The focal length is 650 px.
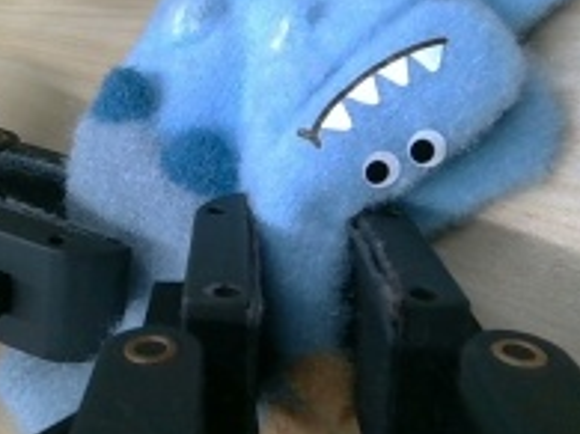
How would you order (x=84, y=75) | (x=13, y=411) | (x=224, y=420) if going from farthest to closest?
(x=84, y=75) → (x=13, y=411) → (x=224, y=420)

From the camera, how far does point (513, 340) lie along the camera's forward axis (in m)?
0.067

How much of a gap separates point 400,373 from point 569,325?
3.5cm

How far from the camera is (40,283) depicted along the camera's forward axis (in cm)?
10.3

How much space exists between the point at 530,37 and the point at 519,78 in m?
0.017

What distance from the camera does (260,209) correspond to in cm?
8.9

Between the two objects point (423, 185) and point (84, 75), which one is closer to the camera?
point (423, 185)

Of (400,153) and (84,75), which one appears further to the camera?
(84,75)

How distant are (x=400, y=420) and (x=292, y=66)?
0.157 ft

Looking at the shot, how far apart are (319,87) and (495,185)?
2.6 centimetres

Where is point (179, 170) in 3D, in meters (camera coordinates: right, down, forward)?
(-0.017, -0.007, 0.098)

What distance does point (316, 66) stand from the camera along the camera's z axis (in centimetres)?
8.8

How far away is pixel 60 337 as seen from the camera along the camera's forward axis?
0.106 meters

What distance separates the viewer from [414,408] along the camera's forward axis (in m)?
0.071

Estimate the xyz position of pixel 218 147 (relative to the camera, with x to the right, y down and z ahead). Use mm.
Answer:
(-11, -11, 98)

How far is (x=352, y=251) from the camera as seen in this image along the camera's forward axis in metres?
0.086

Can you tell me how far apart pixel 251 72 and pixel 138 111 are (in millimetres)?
22

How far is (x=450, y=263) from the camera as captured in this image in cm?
9.3

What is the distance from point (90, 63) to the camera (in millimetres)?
186

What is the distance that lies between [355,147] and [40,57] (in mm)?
160

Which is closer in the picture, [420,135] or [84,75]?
[420,135]

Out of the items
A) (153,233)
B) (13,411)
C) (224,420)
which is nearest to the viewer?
(224,420)

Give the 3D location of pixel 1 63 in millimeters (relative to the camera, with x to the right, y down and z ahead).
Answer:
(-104, -55, 223)
